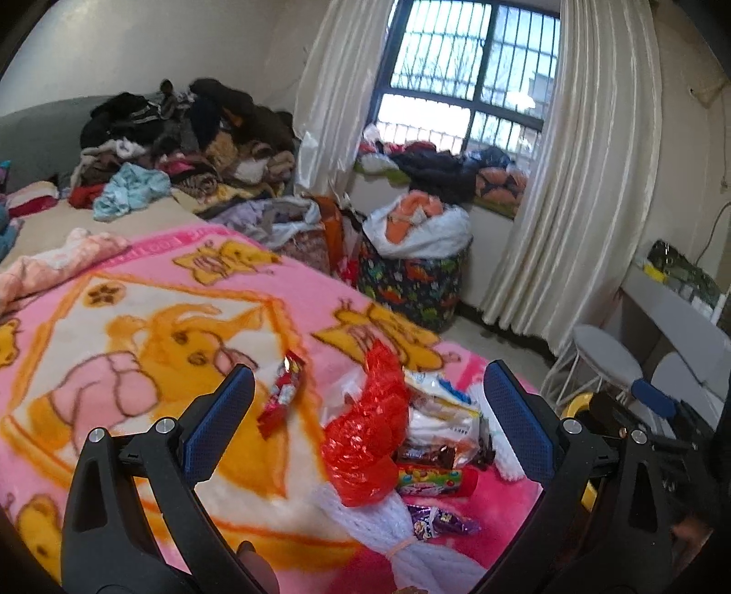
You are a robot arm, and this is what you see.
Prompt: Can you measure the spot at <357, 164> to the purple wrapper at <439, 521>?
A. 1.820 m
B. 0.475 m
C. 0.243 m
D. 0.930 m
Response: A

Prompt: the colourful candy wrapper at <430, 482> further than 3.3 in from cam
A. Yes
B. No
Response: A

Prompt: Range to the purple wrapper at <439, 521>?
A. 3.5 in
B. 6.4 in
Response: B

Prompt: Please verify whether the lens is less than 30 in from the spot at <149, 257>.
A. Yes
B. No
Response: A

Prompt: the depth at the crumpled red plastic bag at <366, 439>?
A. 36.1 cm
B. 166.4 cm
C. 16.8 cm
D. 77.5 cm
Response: C

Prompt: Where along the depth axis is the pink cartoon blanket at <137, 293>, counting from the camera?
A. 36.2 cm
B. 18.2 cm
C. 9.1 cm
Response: A

